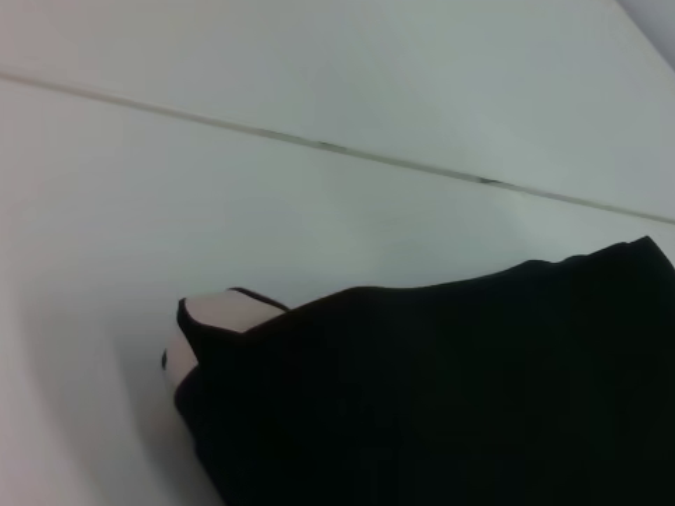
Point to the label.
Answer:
[210, 323]

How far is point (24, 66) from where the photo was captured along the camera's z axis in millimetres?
280

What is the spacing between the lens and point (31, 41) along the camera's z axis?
29.1 cm

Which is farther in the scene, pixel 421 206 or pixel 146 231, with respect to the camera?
pixel 421 206

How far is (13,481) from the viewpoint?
0.187 metres

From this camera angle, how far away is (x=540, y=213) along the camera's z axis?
1.479ft

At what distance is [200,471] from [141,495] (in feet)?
0.062

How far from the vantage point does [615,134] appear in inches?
24.33

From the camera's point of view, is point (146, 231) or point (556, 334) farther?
point (556, 334)

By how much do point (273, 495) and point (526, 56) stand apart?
46.5 cm

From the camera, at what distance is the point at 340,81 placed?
409 mm

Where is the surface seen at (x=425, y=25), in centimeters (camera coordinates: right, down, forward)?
(5.4, -14.0, 52.7)

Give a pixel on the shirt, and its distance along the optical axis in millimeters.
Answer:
(501, 428), 280 millimeters

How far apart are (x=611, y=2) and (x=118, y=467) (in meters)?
0.830

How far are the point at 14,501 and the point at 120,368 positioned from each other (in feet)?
0.156

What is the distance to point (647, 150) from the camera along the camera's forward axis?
0.641 metres

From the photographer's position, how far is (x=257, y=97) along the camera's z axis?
354mm

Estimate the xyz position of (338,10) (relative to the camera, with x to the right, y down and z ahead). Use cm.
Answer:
(0.1, -13.1, 46.1)

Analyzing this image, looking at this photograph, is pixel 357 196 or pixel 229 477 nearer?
pixel 229 477
